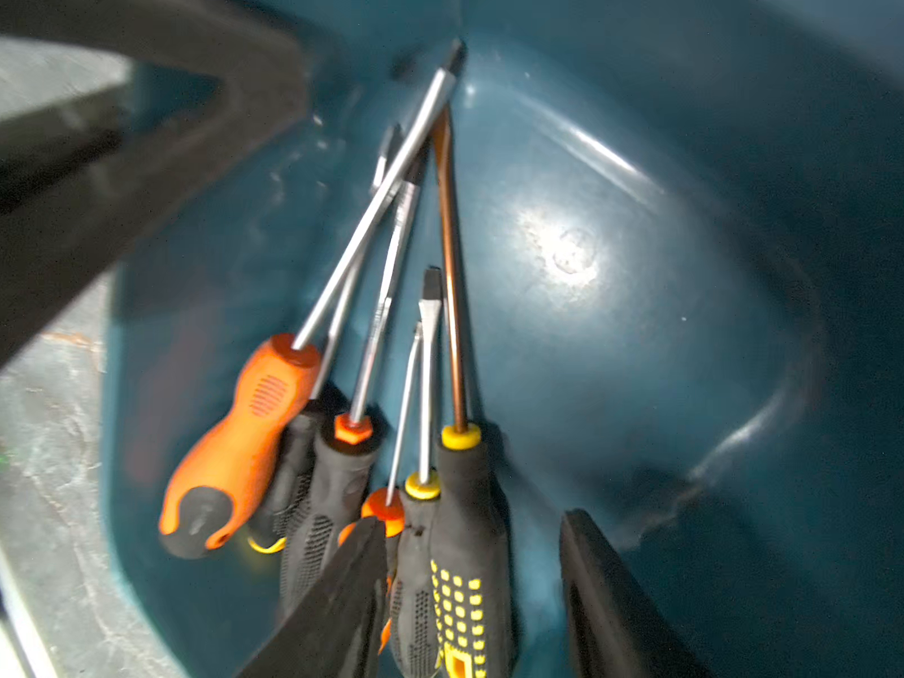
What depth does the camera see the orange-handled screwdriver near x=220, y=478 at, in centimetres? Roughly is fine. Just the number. 13
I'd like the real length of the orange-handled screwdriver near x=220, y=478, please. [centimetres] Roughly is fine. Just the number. 9
